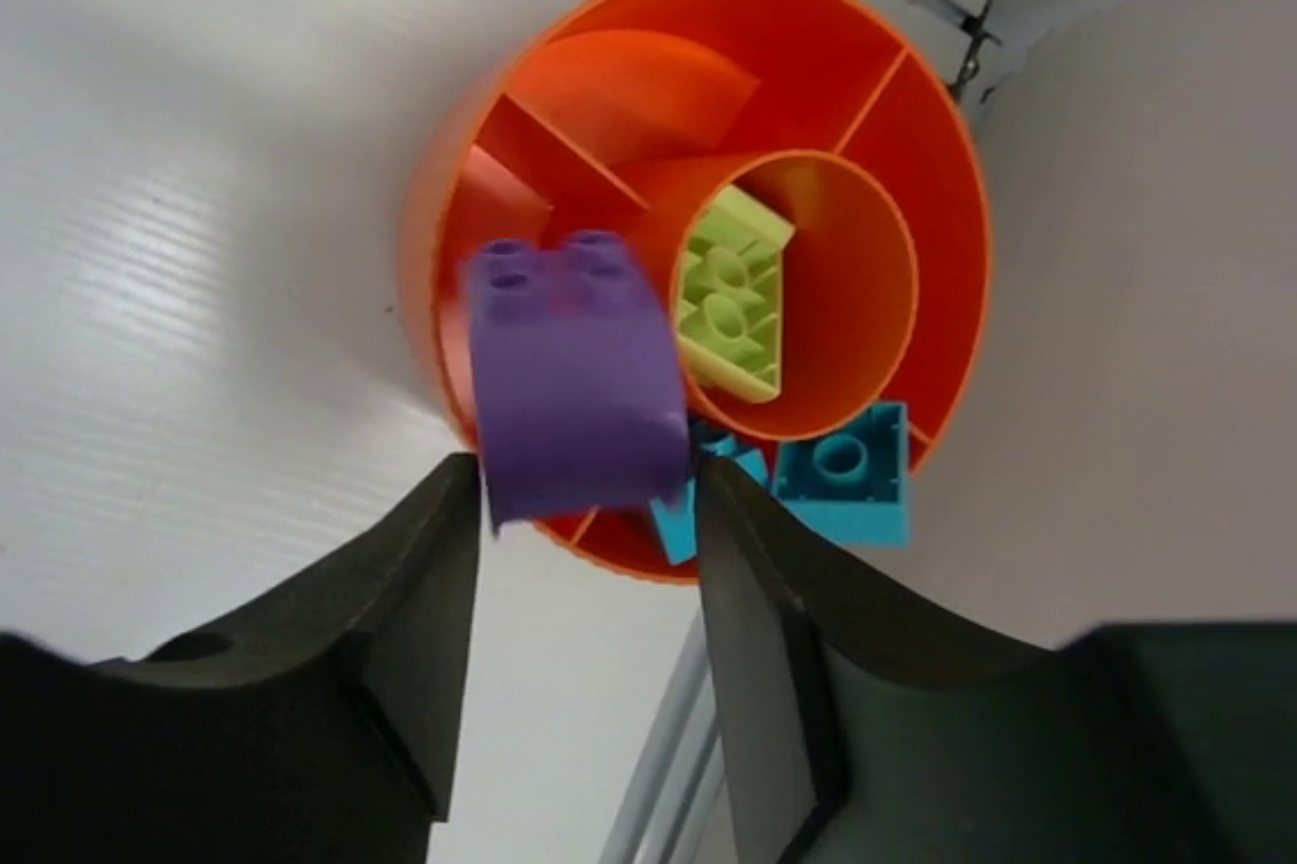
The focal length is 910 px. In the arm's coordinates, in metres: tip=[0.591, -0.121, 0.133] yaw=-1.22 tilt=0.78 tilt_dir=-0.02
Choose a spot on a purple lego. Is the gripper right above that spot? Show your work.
Purple lego: at (574, 351)
Spot straight below the gripper: (586, 472)
Offset right in the image ≈ -0.004 m
Offset up in the image ≈ 0.022 m
Image right, in the arm's axes = (cos(yaw), sin(yaw)) = (cos(-1.22), sin(-1.22)) = (0.344, -0.939)
Image up, in the arm's axes = (-sin(yaw), cos(yaw)) = (0.939, 0.344)
Move = offset right · image right + offset up · image up = -0.004 · (0.344, -0.939) + 0.022 · (0.939, 0.344) = (0.019, 0.011) m
Goal = tip + move = (0.591, -0.121) + (0.019, 0.011) = (0.610, -0.110) m
Distance to move = √(0.019² + 0.011²) = 0.022 m
Lined up (within 0.02 m)? 0.022 ≥ 0.02, so no
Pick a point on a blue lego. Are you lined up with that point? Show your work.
Blue lego: at (844, 480)
Spot straight below the gripper: (586, 472)
Offset right in the image ≈ 0.078 m
Offset up in the image ≈ -0.020 m
Image right, in the arm's axes = (cos(yaw), sin(yaw)) = (cos(-1.22), sin(-1.22)) = (0.344, -0.939)
Image up, in the arm's axes = (-sin(yaw), cos(yaw)) = (0.939, 0.344)
Move = offset right · image right + offset up · image up = 0.078 · (0.344, -0.939) + (-0.020) · (0.939, 0.344) = (0.008, -0.080) m
Goal = tip + move = (0.591, -0.121) + (0.008, -0.080) = (0.599, -0.201) m
Distance to move = √(0.008² + (-0.080)²) = 0.080 m
Lined up (within 0.02 m)? 0.080 ≥ 0.02, so no
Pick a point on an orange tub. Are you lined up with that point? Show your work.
Orange tub: at (702, 79)
Spot straight below the gripper: (586, 472)
Offset right in the image ≈ 0.081 m
Offset up in the image ≈ 0.083 m
Image right, in the arm's axes = (cos(yaw), sin(yaw)) = (cos(-1.22), sin(-1.22)) = (0.344, -0.939)
Image up, in the arm's axes = (-sin(yaw), cos(yaw)) = (0.939, 0.344)
Move = offset right · image right + offset up · image up = 0.081 · (0.344, -0.939) + 0.083 · (0.939, 0.344) = (0.106, -0.048) m
Goal = tip + move = (0.591, -0.121) + (0.106, -0.048) = (0.697, -0.169) m
Distance to move = √(0.106² + (-0.048)²) = 0.116 m
Lined up (within 0.02 m)? 0.116 ≥ 0.02, so no
